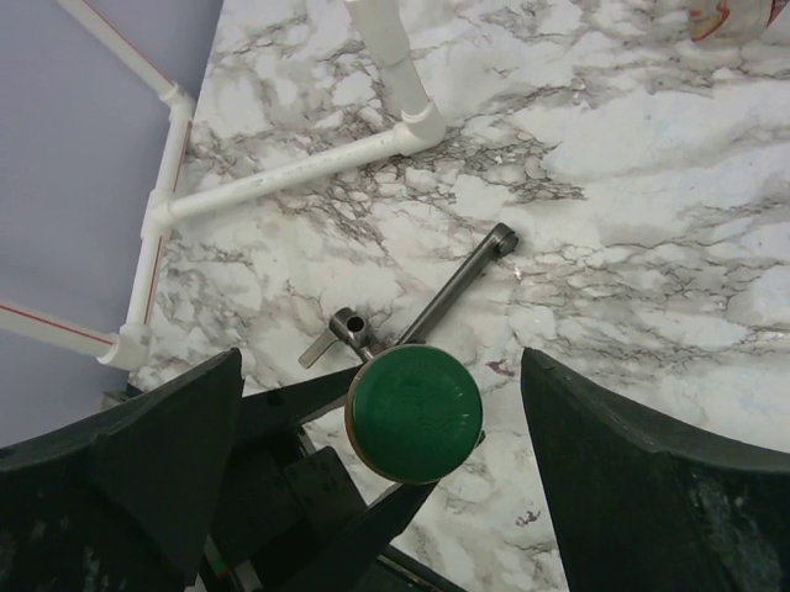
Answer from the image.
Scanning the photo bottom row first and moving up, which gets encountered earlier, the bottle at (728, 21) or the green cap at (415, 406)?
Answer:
the green cap
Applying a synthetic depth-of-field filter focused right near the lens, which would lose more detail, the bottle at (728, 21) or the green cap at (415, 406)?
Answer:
the bottle
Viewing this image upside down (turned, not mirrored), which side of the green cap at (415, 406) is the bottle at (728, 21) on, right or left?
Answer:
left
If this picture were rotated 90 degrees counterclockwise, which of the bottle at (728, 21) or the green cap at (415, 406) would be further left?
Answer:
the bottle
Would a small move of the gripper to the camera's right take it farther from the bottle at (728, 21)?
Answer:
no
